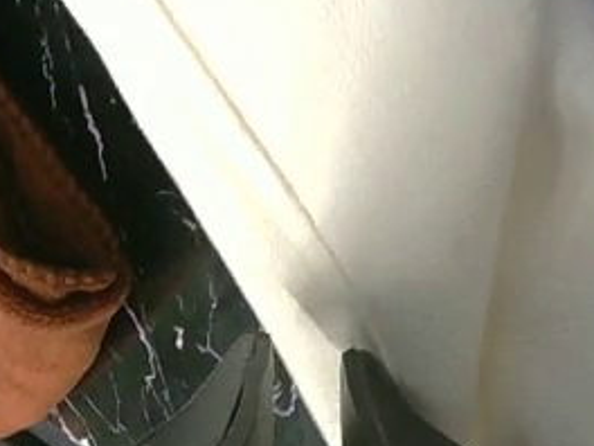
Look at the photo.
> How far away does the spot at (x=428, y=206) sit from the point where this was shot (centimeters)? No need to be exact. Answer in a sentence.
The z-distance from the camera to the spot at (x=428, y=206) is 12 cm.
> What's the range from the camera to the spot at (x=448, y=134) (centimeters)? No need to be exact. Answer in a sentence.
Relative to the camera, the spot at (x=448, y=134) sits at a depth of 12 cm.
> What is the range offset of the spot at (x=57, y=332) behind the spot at (x=201, y=176) (centimeters)? No need to be exact. Answer in a sentence.
The offset in depth of the spot at (x=57, y=332) relative to the spot at (x=201, y=176) is 5 cm.
